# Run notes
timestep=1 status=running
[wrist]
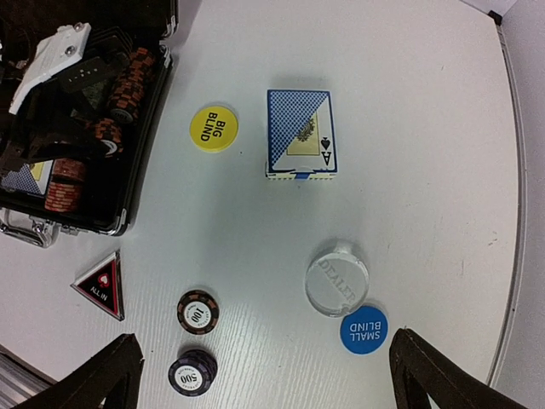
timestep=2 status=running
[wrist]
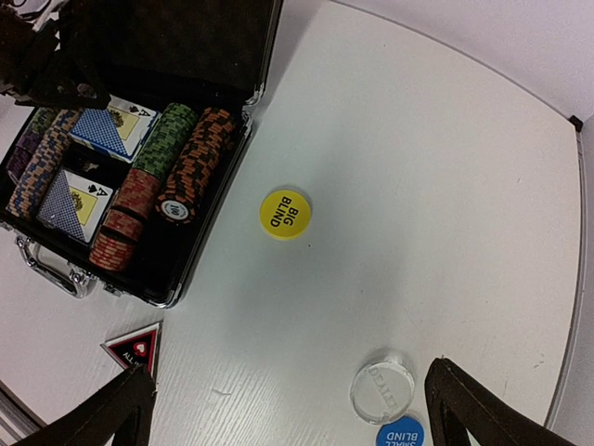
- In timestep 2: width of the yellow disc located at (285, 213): 0.051 meters
